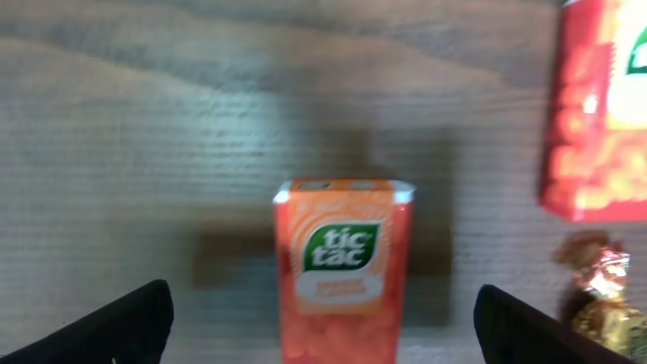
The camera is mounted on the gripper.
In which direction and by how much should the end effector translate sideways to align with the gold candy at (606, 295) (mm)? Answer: Should be 90 mm right.
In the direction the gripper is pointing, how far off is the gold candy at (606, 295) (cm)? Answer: About 1.1 cm along the axis.
